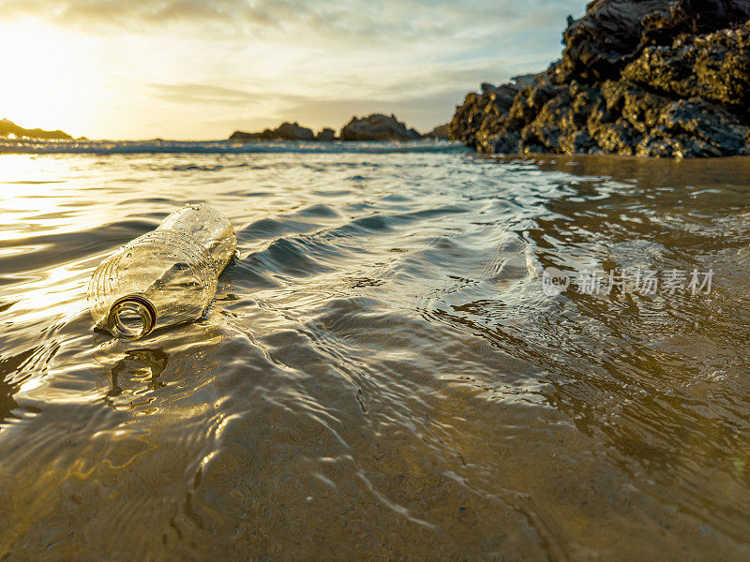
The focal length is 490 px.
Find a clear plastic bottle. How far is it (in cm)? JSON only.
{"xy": [163, 273], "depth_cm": 33.1}
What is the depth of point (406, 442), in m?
0.213
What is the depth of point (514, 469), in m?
0.201
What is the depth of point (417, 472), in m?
0.200
